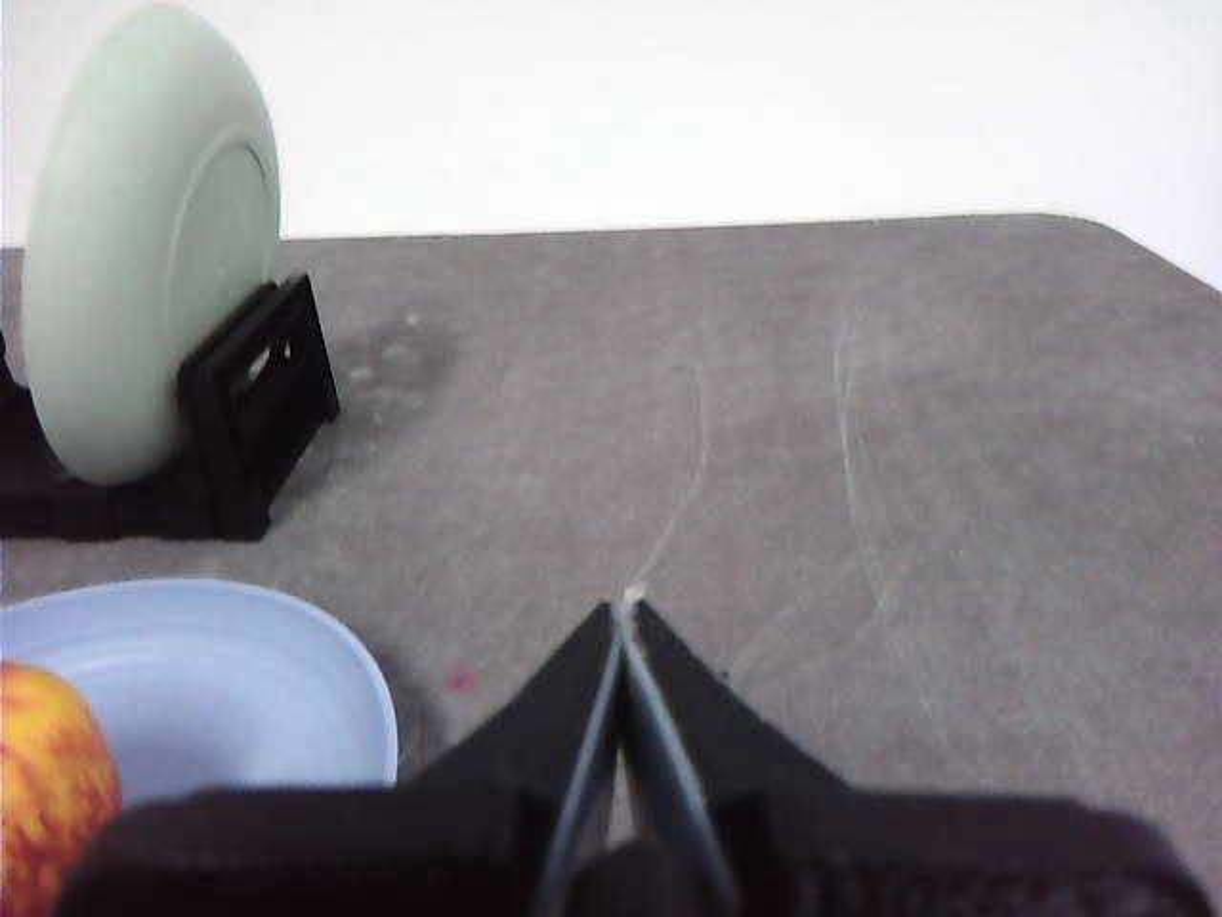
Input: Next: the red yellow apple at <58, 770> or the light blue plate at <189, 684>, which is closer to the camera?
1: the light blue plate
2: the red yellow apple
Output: 2
